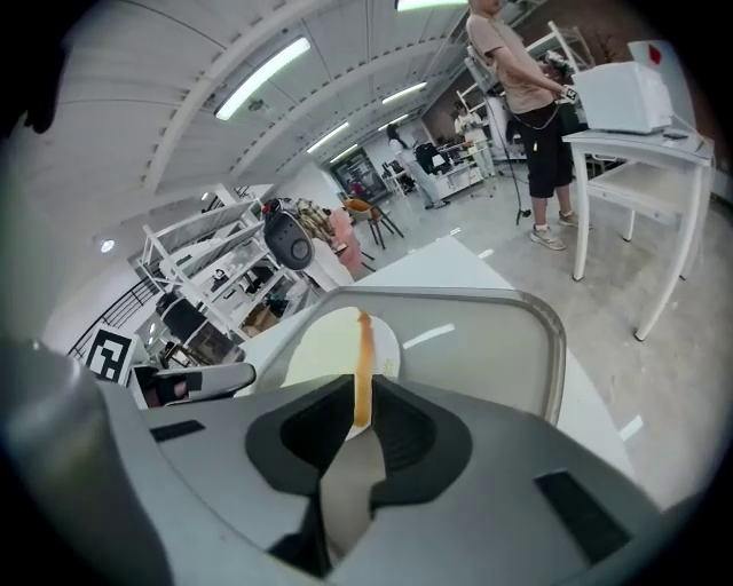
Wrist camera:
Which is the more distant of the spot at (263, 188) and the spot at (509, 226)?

The spot at (263, 188).

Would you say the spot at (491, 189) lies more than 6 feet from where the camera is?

Yes.

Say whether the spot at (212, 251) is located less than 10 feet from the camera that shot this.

Yes.

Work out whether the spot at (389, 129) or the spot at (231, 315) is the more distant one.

The spot at (389, 129).

